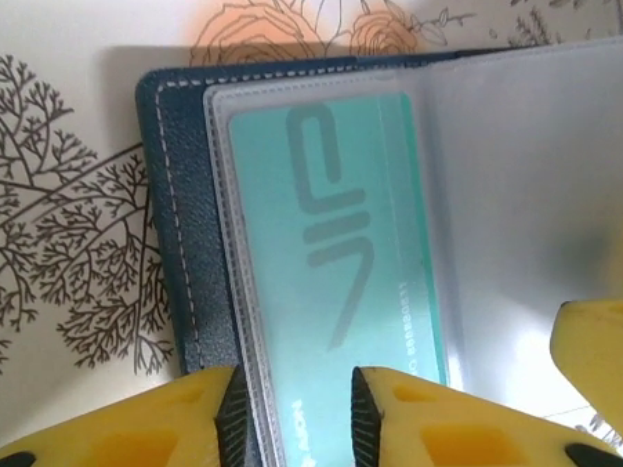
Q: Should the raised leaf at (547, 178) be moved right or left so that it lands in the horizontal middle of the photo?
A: Left
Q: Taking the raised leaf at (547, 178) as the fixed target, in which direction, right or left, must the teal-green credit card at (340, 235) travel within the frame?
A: Right
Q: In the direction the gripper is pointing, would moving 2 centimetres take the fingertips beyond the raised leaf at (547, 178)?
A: No
